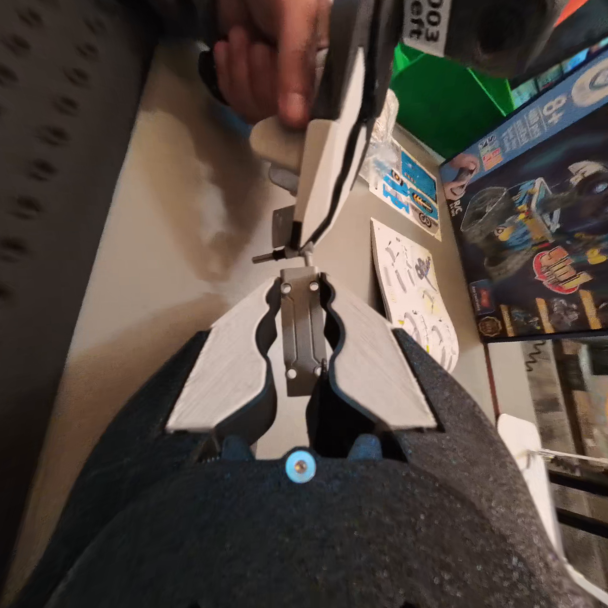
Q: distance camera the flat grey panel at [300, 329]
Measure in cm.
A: 13.9 cm
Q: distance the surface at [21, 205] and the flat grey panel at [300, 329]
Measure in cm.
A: 14.2 cm
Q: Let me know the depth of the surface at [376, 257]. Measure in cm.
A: 29.0 cm
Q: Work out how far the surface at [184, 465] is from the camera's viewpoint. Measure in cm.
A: 5.5 cm
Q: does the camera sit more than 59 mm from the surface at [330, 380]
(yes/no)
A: Yes
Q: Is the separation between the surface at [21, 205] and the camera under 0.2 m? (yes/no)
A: Yes
